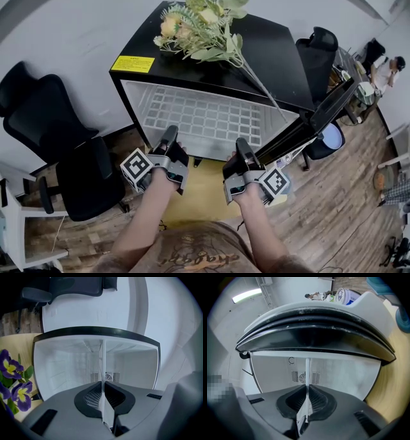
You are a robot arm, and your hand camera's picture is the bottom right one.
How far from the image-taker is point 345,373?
0.722 ft

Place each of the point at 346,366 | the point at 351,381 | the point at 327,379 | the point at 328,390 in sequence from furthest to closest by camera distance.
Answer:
the point at 327,379, the point at 346,366, the point at 351,381, the point at 328,390

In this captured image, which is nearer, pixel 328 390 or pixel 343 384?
pixel 328 390

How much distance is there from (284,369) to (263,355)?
0.710ft

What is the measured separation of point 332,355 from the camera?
0.265 feet

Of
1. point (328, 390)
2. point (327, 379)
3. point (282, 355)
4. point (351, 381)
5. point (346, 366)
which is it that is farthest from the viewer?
point (327, 379)

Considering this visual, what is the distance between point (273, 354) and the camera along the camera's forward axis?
9.8cm

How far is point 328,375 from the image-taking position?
29.9 cm

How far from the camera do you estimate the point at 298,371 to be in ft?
1.04

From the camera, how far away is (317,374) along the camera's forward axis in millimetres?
308

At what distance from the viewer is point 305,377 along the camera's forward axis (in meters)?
0.32

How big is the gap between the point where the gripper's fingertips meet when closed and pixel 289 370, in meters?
0.25

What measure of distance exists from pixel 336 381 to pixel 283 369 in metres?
0.37

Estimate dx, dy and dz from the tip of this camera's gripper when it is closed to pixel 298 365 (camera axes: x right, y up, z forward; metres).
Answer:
(-0.058, 0.021, 0.202)

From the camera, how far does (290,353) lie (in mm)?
92

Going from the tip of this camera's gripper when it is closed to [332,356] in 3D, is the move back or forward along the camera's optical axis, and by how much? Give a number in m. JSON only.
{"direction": "back", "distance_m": 0.025}

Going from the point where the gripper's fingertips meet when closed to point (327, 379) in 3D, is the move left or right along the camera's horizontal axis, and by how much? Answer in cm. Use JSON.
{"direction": "right", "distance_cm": 13.6}

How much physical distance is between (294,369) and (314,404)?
0.26 meters

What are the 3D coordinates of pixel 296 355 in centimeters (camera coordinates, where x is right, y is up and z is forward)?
(-2.4, 1.1, 9.1)

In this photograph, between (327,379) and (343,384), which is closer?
(343,384)

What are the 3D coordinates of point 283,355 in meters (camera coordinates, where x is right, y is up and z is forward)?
(-0.055, 0.012, 0.095)

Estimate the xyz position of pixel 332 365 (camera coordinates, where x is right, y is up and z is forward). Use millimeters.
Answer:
(148, -30, 279)

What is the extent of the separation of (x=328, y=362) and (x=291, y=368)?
0.816ft

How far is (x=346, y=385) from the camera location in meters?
0.20

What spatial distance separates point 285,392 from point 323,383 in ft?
1.03

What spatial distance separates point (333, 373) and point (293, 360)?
0.885ft

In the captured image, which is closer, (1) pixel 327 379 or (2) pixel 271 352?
(2) pixel 271 352
